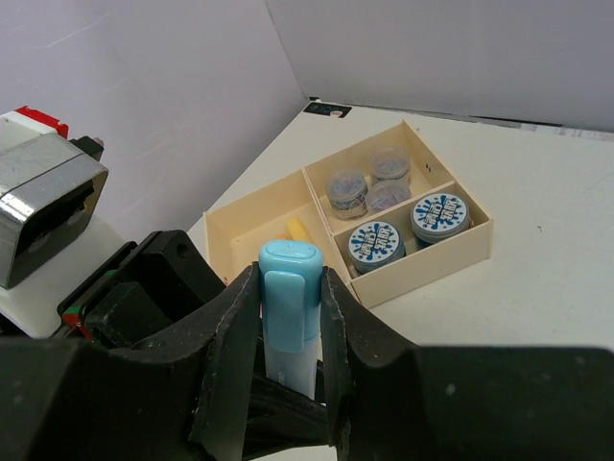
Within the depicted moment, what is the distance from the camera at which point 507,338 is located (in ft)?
1.274

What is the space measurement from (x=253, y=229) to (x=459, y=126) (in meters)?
0.373

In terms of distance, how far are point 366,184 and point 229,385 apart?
0.462 meters

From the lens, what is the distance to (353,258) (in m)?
0.429

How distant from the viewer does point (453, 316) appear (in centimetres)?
42.2

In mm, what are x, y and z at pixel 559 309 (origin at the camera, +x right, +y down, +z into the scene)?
(263, 77, 388)

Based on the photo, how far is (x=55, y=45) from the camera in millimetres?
490

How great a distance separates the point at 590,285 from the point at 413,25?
0.437 m

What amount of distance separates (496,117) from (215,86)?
48.8cm

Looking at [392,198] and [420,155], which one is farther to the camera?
[420,155]

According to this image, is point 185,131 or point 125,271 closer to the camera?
point 125,271

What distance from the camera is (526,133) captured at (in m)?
0.549

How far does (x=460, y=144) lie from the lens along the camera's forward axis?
580 mm

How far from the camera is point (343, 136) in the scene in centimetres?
69.2

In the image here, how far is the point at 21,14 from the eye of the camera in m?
0.458

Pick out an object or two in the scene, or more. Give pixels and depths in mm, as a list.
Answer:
- yellow stick (299, 231): 552 mm
- pale-wood tray (432, 266): 428 mm

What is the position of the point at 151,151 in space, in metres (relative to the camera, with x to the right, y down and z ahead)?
(-0.263, -0.143, 0.630)

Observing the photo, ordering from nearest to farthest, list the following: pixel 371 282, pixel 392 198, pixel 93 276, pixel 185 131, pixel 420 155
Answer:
pixel 93 276 → pixel 371 282 → pixel 392 198 → pixel 420 155 → pixel 185 131
